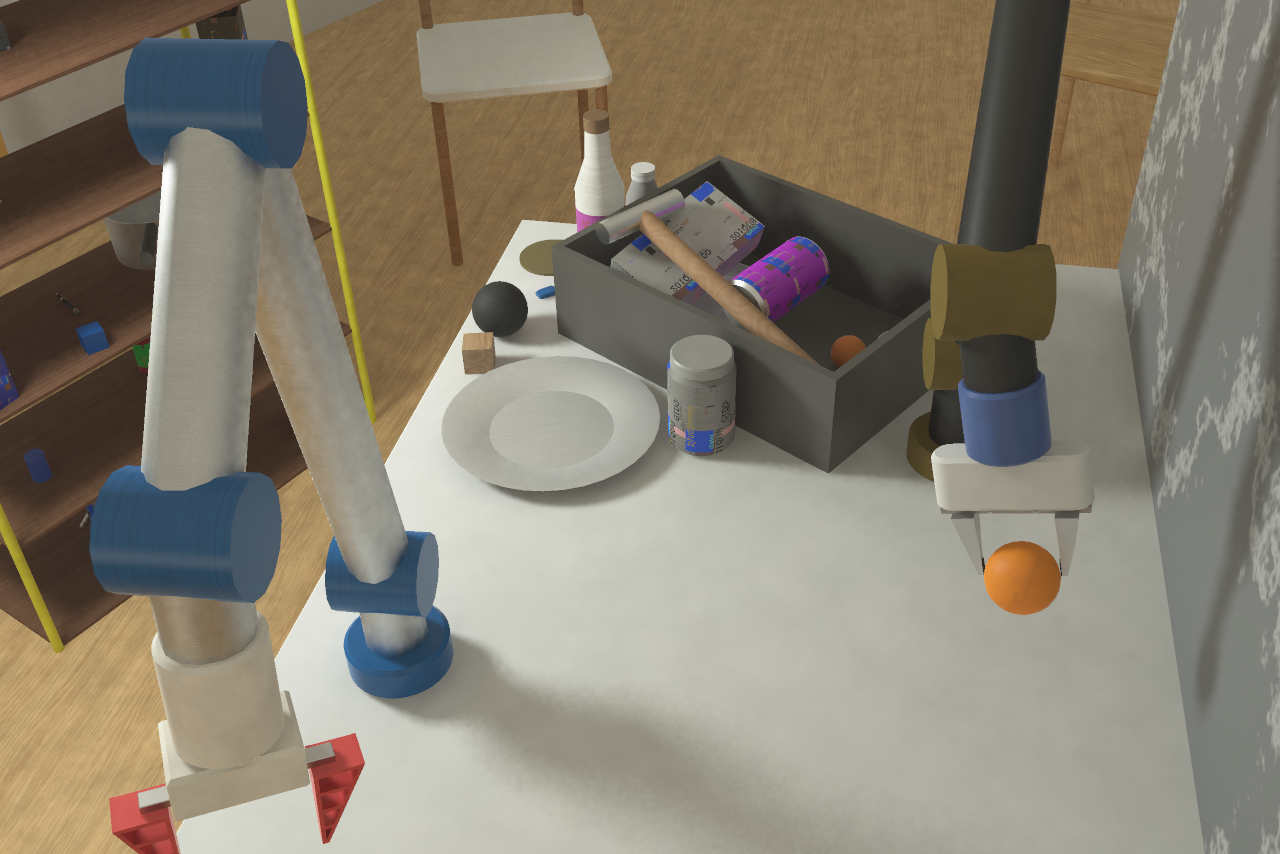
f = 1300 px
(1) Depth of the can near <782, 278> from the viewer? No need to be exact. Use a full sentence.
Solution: The can near <782, 278> has a depth from the camera of 1.4 m.
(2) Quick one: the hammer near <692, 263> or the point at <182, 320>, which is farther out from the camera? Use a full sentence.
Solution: Between the point at <182, 320> and the hammer near <692, 263>, the more distant from the lens is the hammer near <692, 263>.
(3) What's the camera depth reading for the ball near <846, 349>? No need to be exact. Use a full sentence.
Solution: The camera is separated from the ball near <846, 349> by 1.5 m.
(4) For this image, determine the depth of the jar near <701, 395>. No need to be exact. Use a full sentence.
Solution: Relative to the camera, the jar near <701, 395> sits at a depth of 1.3 m.
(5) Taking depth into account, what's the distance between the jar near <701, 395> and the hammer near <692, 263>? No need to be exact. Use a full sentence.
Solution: The actual distance between the jar near <701, 395> and the hammer near <692, 263> is close to 0.2 m.
